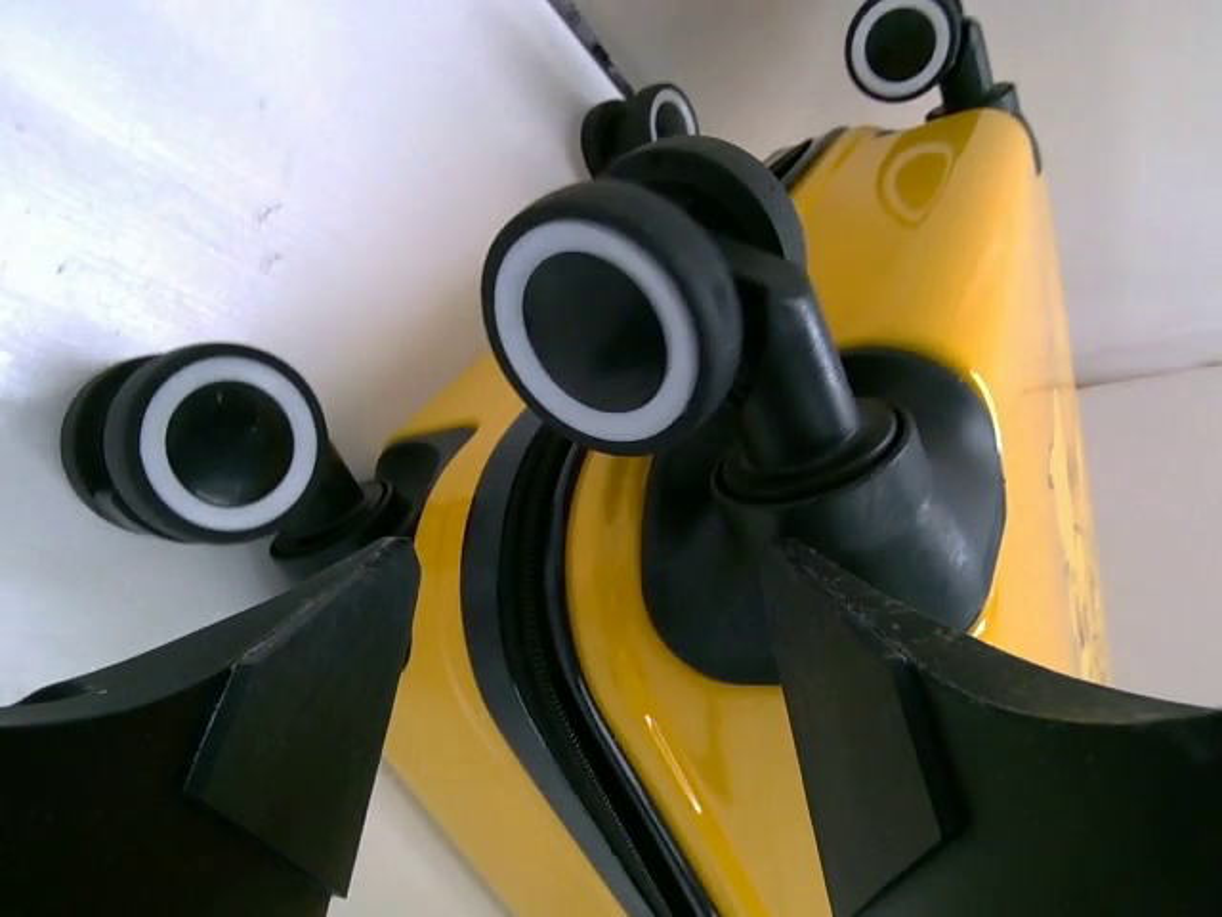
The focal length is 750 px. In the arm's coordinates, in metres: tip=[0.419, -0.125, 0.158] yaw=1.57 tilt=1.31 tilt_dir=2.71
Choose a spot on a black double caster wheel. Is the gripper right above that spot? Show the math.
Black double caster wheel: pixel (655, 113)
Where the gripper would land: (194, 571)
Error right in the image ≈ 0.203 m
Error up in the image ≈ 0.258 m
Image right, in the arm's axes = (cos(yaw), sin(yaw)) = (cos(1.57), sin(1.57)) = (0.001, 1.000)
Image up, in the arm's axes = (-sin(yaw), cos(yaw)) = (-1.000, 0.001)
Move = error right × image right + error up × image up = 0.203 × (0.001, 1.000) + 0.258 × (-1.000, 0.001) = (-0.258, 0.203) m
Goal = tip + move = (0.419, -0.125) + (-0.258, 0.203) = (0.161, 0.078) m
Length of the move = √((-0.258)² + 0.203²) = 0.328 m
Lined up (within 0.02 m)? 0.328 ≥ 0.02, so no
